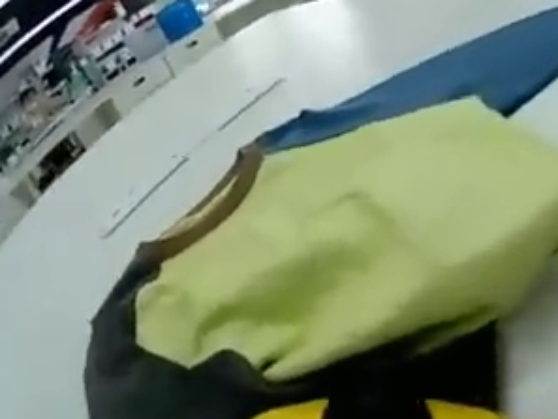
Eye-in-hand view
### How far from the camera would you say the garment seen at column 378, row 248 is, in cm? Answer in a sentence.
From the lens, the garment seen at column 378, row 248 is about 14.4 cm away.

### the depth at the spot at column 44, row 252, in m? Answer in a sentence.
Relative to the camera, the spot at column 44, row 252 sits at a depth of 0.524 m.

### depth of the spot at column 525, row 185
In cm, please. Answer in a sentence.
The distance between the lens and the spot at column 525, row 185 is 12.2 cm.

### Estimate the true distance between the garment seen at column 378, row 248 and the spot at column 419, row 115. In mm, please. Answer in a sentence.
The segment joining the garment seen at column 378, row 248 and the spot at column 419, row 115 has a length of 151 mm.

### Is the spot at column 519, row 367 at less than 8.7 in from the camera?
yes

